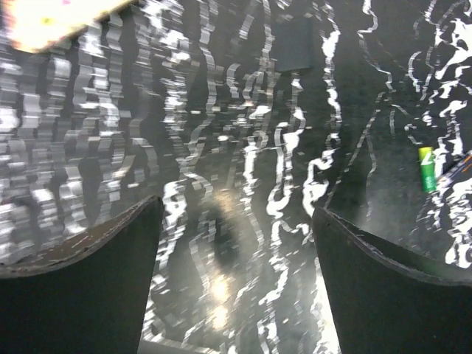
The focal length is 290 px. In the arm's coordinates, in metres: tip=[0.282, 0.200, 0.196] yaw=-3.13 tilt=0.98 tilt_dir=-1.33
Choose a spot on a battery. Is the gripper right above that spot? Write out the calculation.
Battery: pixel (461, 167)
Spot straight below the gripper: (291, 208)
Error right in the image ≈ 0.160 m
Error up in the image ≈ 0.038 m
Image right, in the arm's axes = (cos(yaw), sin(yaw)) = (cos(-3.13), sin(-3.13)) = (-1.000, -0.012)
Image up, in the arm's axes = (-sin(yaw), cos(yaw)) = (0.012, -1.000)
Move = error right * image right + error up * image up = 0.160 * (-1.000, -0.012) + 0.038 * (0.012, -1.000) = (-0.160, -0.040) m
New position = tip + move = (0.282, 0.200) + (-0.160, -0.040) = (0.122, 0.160) m
Distance to move = sqrt((-0.160)^2 + (-0.040)^2) = 0.165 m
Lined up (within 0.02 m)? 0.165 >= 0.02, so no
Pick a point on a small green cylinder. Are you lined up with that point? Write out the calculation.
Small green cylinder: pixel (426, 158)
Spot straight below the gripper: (291, 208)
Error right in the image ≈ 0.132 m
Error up in the image ≈ 0.047 m
Image right, in the arm's axes = (cos(yaw), sin(yaw)) = (cos(-3.13), sin(-3.13)) = (-1.000, -0.012)
Image up, in the arm's axes = (-sin(yaw), cos(yaw)) = (0.012, -1.000)
Move = error right * image right + error up * image up = 0.132 * (-1.000, -0.012) + 0.047 * (0.012, -1.000) = (-0.131, -0.049) m
New position = tip + move = (0.282, 0.200) + (-0.131, -0.049) = (0.151, 0.151) m
Distance to move = sqrt((-0.131)^2 + (-0.049)^2) = 0.140 m
Lined up (within 0.02 m)? 0.140 >= 0.02, so no
